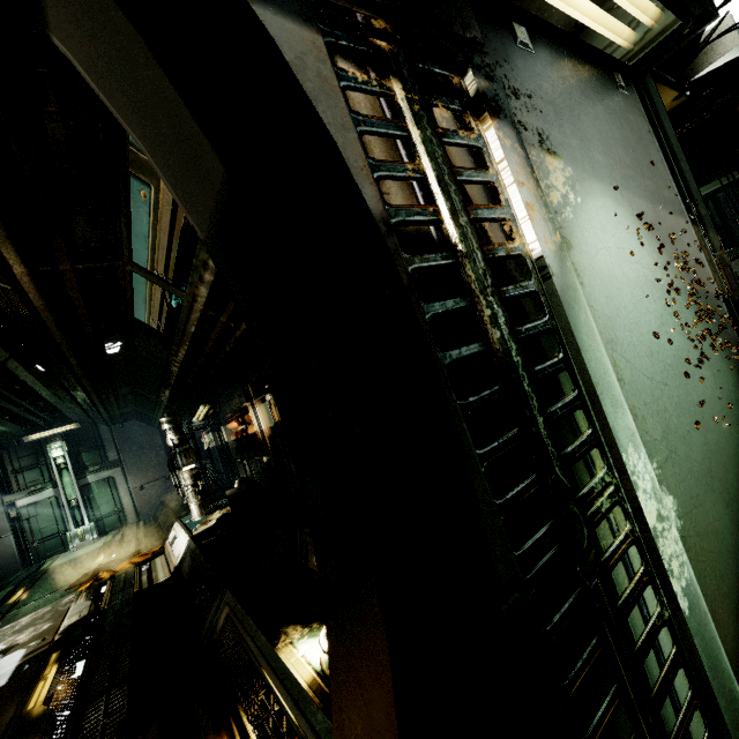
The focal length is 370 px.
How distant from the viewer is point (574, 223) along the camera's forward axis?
4.60 feet

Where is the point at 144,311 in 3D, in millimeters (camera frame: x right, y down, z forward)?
(-4402, -1143, 7242)

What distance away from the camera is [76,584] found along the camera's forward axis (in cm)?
792

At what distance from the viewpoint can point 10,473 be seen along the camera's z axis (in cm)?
1342

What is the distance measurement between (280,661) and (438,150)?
2930 mm

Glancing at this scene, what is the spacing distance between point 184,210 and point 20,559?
18.5 meters

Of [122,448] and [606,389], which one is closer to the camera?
[606,389]

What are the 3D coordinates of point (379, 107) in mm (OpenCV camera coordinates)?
(26, -691, 977)

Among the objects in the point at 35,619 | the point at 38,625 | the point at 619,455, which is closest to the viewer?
the point at 619,455

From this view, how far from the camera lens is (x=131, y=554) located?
8953mm

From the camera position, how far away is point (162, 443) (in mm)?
16094

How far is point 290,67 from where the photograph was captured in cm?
79

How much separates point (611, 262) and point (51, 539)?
18.8 metres

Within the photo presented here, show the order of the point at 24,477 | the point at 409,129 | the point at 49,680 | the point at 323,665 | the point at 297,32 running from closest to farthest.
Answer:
the point at 297,32 → the point at 409,129 → the point at 323,665 → the point at 49,680 → the point at 24,477

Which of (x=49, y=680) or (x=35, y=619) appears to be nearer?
(x=49, y=680)

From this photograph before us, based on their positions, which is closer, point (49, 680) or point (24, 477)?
point (49, 680)

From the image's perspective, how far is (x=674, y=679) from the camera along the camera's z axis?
106cm

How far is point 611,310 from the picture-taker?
1.39m

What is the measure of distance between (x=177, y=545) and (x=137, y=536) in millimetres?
5407

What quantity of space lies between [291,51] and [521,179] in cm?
78

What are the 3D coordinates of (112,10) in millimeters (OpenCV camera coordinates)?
(-454, -633, 653)

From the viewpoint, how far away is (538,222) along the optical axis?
1.21 metres

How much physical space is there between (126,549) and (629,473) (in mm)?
12584
